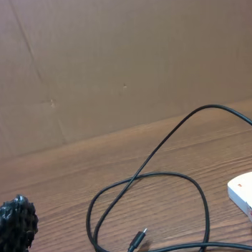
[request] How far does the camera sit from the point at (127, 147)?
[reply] Close to 54.3 centimetres.
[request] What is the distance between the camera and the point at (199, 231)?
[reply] The camera is 29.1 centimetres from the point at (199, 231).
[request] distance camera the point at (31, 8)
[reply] 53.4 centimetres, roughly.
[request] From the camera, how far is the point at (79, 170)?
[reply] 50.8 centimetres or so.
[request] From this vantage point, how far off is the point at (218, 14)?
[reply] About 53.3 centimetres from the camera.
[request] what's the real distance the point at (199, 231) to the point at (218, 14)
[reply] Approximately 48.9 centimetres.
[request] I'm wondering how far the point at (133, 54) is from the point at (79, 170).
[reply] About 29.9 centimetres apart.
